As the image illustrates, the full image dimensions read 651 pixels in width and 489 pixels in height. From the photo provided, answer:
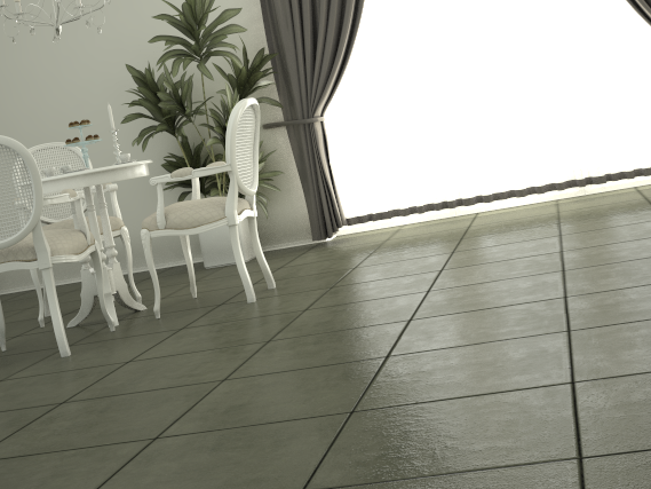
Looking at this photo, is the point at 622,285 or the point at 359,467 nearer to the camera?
the point at 359,467

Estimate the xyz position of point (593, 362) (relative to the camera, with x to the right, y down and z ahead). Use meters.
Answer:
(0.76, 0.33, 2.89)

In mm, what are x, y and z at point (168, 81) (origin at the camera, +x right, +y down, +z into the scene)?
(-1095, -1136, 7049)

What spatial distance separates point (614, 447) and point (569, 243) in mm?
3196

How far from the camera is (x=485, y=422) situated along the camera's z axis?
2545mm

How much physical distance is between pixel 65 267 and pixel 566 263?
16.0ft

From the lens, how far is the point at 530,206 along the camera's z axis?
24.7 feet

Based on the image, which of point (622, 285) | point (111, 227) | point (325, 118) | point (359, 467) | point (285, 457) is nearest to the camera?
point (359, 467)

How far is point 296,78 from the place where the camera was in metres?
7.45

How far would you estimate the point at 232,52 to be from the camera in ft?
25.6

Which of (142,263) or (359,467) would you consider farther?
(142,263)

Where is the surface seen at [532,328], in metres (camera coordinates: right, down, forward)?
(0.71, 0.29, 3.48)

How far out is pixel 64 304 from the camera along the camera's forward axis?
6.92 metres

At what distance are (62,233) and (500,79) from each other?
362 centimetres

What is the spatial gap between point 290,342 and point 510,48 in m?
4.03

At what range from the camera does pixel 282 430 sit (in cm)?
284

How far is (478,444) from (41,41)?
21.8 feet

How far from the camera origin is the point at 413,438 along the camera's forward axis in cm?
253

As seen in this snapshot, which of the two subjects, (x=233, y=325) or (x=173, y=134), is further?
(x=173, y=134)

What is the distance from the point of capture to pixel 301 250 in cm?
751

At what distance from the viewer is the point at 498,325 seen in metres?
3.62

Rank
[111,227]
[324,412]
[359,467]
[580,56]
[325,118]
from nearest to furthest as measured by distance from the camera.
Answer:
[359,467] < [324,412] < [111,227] < [580,56] < [325,118]

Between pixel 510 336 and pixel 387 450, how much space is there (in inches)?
42.1
